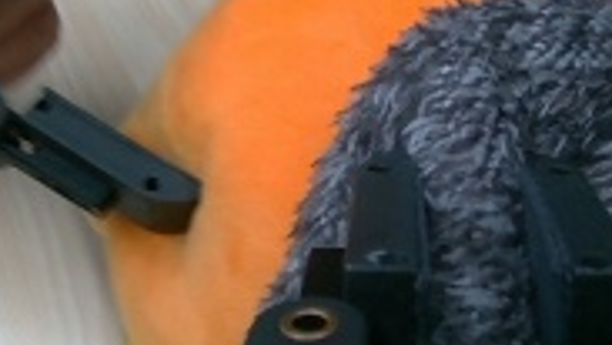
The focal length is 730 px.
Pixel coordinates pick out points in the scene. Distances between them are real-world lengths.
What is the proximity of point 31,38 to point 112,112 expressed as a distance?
0.258 ft

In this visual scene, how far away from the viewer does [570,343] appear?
0.231 ft

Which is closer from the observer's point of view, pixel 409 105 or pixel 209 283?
pixel 409 105

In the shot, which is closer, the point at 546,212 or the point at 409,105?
the point at 546,212

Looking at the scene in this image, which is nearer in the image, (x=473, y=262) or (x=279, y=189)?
(x=473, y=262)

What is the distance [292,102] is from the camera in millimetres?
147

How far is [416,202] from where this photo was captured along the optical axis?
0.275 feet

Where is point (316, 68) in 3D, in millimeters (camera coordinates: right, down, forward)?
(2, -21, 149)

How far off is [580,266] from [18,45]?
18.4 centimetres

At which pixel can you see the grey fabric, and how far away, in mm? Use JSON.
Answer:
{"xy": [553, 88], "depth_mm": 100}

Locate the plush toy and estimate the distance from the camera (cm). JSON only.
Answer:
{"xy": [269, 88], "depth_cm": 15.0}

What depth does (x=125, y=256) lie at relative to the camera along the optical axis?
16.5cm

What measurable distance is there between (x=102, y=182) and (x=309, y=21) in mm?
54

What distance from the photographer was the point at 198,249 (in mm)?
149

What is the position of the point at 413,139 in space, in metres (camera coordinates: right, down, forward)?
(0.015, -0.005, 0.099)

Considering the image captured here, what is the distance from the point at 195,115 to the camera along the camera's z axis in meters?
0.155

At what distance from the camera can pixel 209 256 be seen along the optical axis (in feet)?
0.473

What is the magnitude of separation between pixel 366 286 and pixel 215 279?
0.069 metres

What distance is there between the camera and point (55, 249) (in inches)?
9.93
